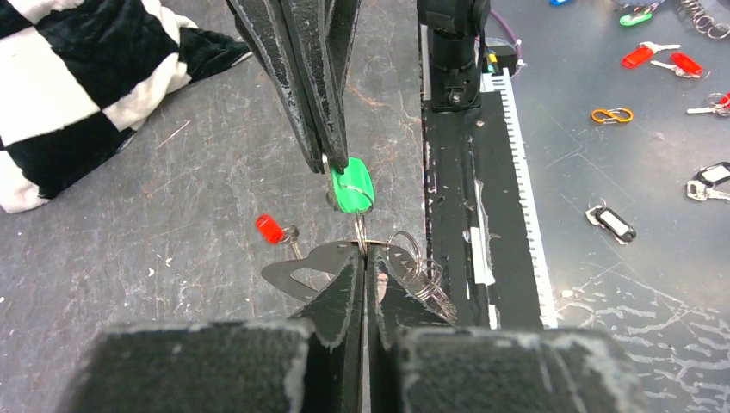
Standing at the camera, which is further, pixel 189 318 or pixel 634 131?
pixel 634 131

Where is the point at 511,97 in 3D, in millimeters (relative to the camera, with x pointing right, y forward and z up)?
(203, 535, 159)

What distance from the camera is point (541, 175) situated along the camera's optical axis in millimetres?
468

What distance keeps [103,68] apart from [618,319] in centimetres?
69.7

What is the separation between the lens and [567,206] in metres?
0.444

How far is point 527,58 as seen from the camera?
1.864 ft

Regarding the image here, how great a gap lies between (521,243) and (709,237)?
0.201 meters

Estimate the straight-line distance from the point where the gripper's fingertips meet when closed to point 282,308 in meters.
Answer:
0.313

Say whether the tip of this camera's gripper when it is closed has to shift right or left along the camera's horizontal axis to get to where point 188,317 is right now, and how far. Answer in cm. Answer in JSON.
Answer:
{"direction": "left", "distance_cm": 21.3}

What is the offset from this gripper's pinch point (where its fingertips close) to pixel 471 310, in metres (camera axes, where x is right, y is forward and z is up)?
(0.111, 0.253, -0.092)

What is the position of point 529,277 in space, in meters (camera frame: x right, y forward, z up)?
(0.175, 0.408, -0.077)

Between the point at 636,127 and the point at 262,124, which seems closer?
the point at 636,127

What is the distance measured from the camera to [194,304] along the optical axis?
1.461ft

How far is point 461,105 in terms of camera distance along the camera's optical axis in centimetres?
52.6

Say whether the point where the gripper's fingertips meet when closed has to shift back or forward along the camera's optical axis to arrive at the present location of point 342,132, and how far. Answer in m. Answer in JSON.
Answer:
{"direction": "back", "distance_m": 0.028}

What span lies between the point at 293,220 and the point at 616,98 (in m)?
0.472

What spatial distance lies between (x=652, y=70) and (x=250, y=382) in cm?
67.7

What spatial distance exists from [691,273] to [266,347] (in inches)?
19.84

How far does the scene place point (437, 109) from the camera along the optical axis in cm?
53.7

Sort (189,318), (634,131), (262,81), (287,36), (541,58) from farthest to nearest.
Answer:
(262,81) > (541,58) > (634,131) > (189,318) > (287,36)

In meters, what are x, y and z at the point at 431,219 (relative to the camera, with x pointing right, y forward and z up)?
(0.075, 0.459, -0.015)

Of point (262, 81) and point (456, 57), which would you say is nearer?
point (456, 57)

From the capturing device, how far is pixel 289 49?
0.345 feet

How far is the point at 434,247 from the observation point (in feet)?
1.450

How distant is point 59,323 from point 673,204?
0.751 meters

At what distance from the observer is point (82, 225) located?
0.521 m

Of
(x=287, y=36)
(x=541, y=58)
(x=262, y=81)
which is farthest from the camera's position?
(x=262, y=81)
